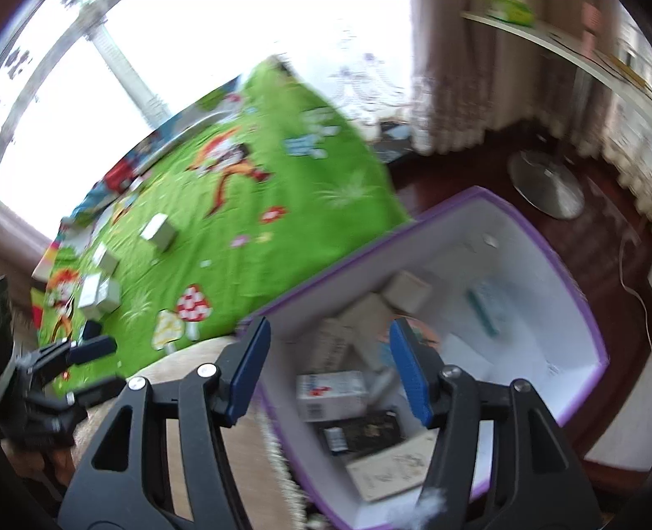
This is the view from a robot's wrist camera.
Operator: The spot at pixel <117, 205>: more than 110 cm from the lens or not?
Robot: no
